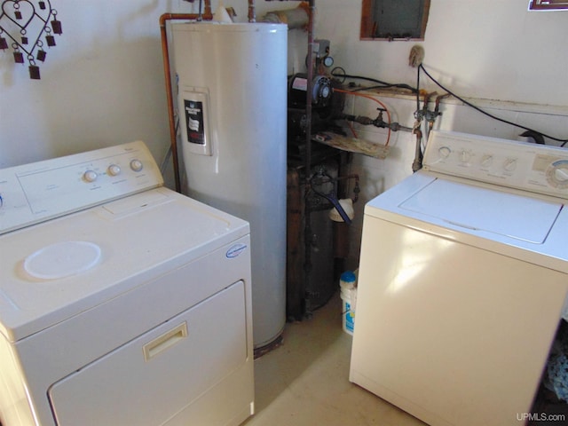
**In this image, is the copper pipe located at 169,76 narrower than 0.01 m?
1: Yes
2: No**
2

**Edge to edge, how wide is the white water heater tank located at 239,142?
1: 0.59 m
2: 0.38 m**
2

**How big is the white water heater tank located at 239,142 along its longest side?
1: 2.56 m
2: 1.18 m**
2

